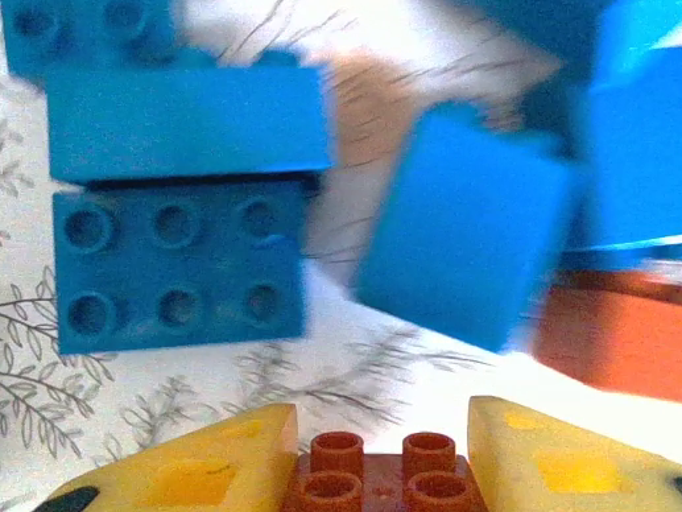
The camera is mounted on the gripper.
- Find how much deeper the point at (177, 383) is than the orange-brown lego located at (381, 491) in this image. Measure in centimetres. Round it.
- 4 cm.
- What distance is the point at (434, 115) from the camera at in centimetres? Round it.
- 9 cm.
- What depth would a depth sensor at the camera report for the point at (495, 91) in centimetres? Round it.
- 13 cm.
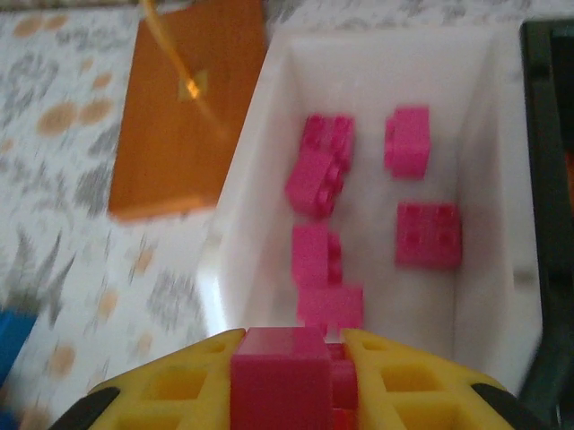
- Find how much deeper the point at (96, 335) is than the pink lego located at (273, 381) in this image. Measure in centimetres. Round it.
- 16 cm.
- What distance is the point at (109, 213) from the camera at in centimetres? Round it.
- 24 cm.
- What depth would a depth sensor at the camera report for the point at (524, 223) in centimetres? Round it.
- 12 cm.
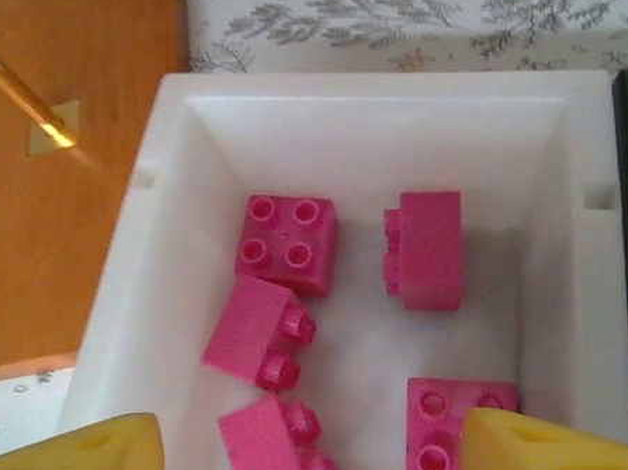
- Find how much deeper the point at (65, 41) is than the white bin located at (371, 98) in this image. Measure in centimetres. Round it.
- 12 cm.
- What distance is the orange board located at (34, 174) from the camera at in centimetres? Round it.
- 23 cm.
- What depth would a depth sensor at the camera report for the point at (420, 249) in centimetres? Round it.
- 17 cm.
